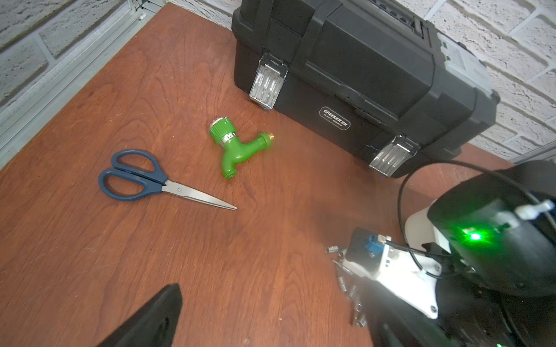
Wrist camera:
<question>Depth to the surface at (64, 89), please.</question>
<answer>Approx. 30.2 cm</answer>
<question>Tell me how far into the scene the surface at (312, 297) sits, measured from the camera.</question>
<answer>Approx. 26.3 cm</answer>
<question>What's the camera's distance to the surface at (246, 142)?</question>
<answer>Approx. 33.4 cm</answer>
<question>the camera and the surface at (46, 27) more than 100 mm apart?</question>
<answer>Yes</answer>
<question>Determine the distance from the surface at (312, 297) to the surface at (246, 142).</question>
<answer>Approx. 24.1 cm</answer>
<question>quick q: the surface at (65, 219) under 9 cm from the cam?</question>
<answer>No</answer>
